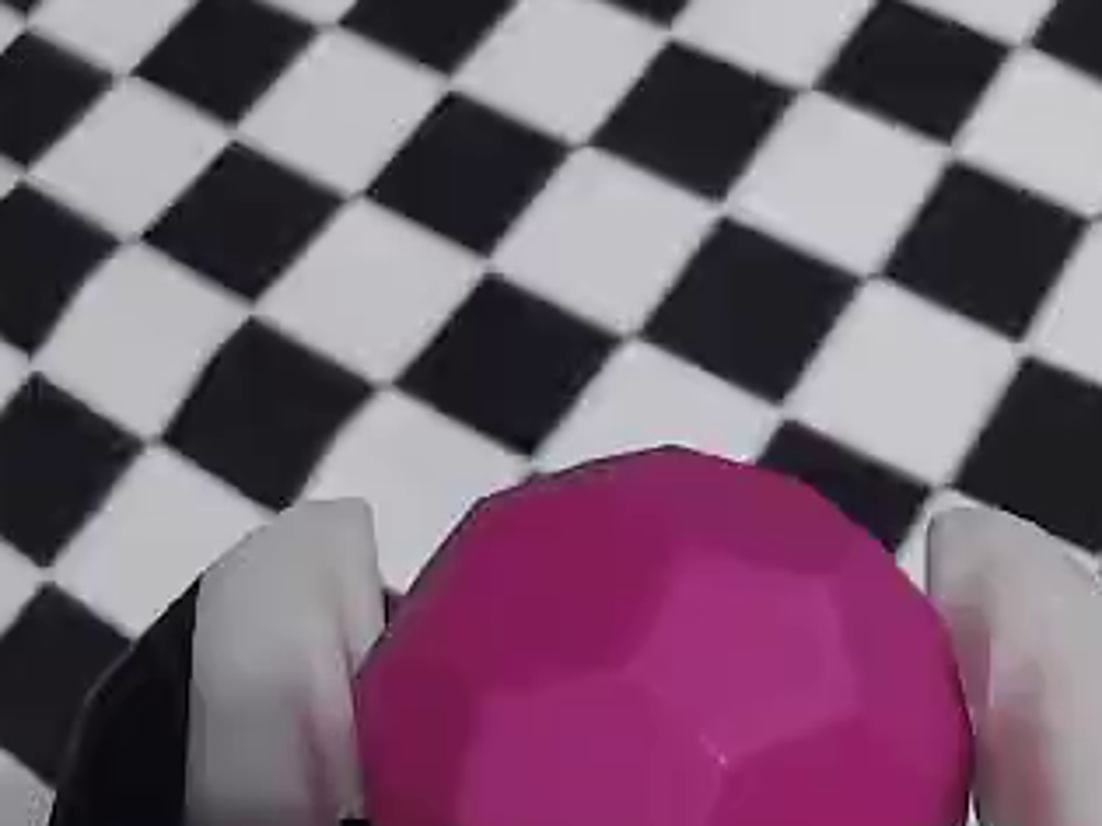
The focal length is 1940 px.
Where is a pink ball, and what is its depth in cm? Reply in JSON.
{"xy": [666, 747], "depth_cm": 9.5}
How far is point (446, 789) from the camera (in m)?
0.098
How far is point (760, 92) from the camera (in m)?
0.241
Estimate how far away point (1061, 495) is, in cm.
20.9
